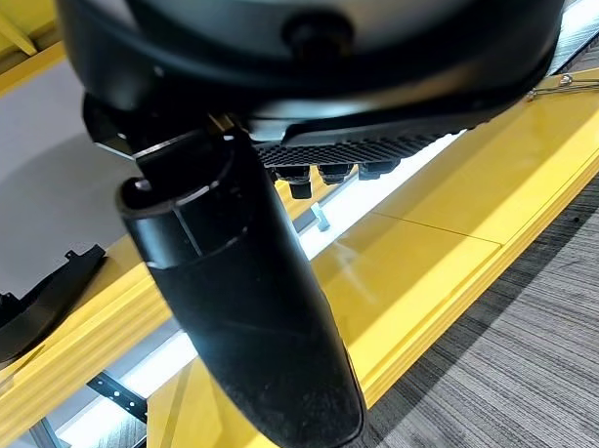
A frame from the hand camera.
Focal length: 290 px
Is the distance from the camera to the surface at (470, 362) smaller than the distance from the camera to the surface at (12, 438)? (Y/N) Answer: N
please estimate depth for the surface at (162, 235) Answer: 5.9 cm
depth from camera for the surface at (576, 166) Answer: 60.4 cm
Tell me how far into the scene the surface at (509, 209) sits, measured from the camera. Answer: 60.5 cm
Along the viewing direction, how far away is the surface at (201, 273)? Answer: 6.2 cm
